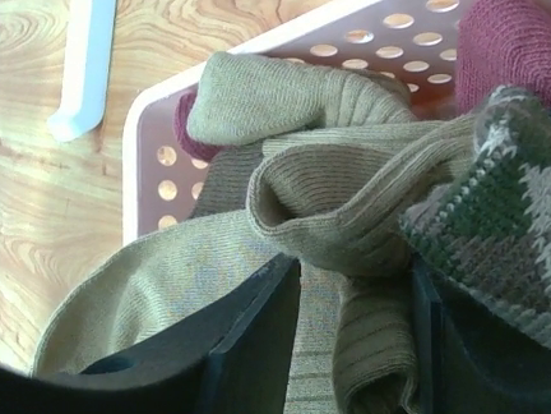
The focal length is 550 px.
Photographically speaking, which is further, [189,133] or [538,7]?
[189,133]

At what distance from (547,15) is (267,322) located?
0.347ft

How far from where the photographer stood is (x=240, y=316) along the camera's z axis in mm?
100

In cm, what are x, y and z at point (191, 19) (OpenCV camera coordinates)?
(-5.1, -11.9, 36.1)

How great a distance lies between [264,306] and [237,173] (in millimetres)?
84

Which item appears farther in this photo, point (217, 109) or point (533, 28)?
point (217, 109)

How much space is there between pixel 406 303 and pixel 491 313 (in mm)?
35

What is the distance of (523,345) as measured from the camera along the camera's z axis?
0.078 m

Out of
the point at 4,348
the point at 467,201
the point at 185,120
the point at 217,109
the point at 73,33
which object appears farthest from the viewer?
the point at 4,348

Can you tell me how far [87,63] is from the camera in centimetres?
42.6

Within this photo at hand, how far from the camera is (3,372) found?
0.042 m

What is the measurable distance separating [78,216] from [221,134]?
1.016 ft

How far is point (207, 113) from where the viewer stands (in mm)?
189

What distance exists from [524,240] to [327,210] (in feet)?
0.200

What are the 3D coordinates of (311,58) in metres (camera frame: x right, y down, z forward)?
(0.013, -0.049, 0.181)

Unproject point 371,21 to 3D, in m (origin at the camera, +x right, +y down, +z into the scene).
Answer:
(0.028, -0.053, 0.154)

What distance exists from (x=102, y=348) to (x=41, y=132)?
38.9 cm

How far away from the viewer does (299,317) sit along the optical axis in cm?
14.2

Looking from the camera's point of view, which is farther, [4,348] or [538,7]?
[4,348]

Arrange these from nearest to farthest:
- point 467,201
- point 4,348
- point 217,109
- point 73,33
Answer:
point 467,201 < point 217,109 < point 73,33 < point 4,348

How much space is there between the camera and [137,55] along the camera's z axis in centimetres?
40.9

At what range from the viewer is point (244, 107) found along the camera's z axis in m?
0.182

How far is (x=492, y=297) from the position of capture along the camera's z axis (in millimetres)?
89
